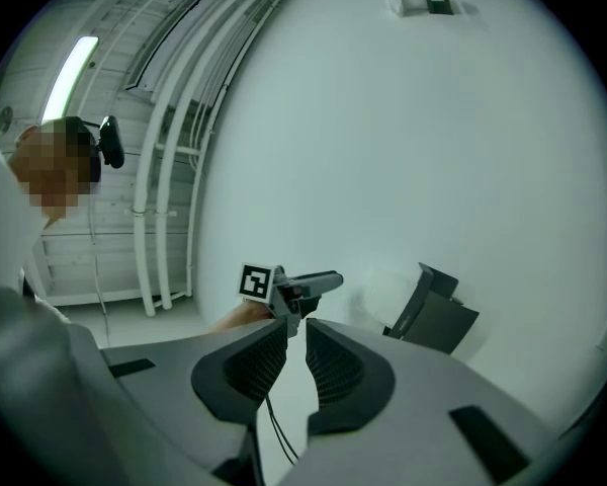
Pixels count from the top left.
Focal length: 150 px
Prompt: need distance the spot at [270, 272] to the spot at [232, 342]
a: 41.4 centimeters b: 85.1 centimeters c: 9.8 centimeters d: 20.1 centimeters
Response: d

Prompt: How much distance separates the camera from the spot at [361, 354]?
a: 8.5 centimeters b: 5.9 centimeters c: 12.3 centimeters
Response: b

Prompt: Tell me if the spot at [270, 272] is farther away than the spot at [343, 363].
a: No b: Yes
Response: b

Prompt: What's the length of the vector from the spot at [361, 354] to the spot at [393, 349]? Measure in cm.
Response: 1.6 centimeters

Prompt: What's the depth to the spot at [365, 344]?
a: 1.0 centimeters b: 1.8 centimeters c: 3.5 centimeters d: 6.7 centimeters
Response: d

